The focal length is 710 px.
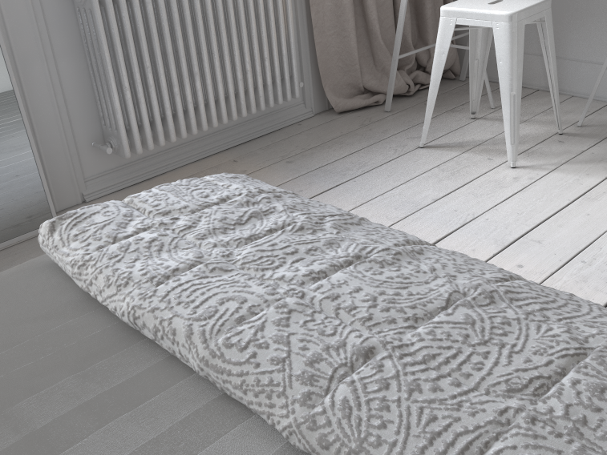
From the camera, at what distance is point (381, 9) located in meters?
3.11

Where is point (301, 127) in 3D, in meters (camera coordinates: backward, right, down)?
(-3.07, -0.01, -0.43)

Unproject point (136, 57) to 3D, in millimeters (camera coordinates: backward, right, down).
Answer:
(-2420, -564, -577)

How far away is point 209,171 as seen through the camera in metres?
2.71

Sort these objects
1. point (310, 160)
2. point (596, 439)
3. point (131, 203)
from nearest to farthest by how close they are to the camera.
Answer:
1. point (596, 439)
2. point (131, 203)
3. point (310, 160)

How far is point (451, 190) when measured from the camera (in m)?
2.38

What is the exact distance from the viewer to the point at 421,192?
2388 millimetres

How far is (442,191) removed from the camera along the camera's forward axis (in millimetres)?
2378

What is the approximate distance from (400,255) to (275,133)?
7.36 ft

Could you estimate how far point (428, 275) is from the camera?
80 centimetres

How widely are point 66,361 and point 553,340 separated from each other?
52 centimetres

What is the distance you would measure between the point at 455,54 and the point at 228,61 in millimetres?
1263

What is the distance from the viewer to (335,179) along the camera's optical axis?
2541 mm

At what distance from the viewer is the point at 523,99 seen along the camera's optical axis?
315cm

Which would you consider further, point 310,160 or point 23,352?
point 310,160

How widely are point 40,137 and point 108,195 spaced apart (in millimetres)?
326

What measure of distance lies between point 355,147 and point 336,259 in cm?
200

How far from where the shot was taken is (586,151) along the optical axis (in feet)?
8.44

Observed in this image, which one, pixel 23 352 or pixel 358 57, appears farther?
pixel 358 57

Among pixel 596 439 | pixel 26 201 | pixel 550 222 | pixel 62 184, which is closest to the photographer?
pixel 596 439

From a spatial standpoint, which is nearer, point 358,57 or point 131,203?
point 131,203

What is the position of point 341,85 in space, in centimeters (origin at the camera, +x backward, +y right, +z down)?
(-319, 17, -64)

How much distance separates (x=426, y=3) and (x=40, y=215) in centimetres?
193
